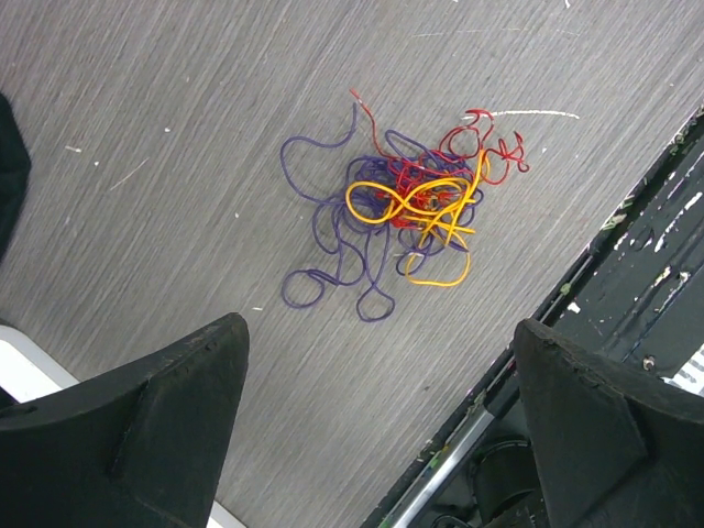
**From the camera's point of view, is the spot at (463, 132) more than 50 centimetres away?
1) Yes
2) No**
2) No

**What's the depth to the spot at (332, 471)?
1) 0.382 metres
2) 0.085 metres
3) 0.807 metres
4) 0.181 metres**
1) 0.382 metres

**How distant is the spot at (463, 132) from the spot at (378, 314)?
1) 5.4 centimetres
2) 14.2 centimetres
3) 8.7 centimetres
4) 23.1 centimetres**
2) 14.2 centimetres

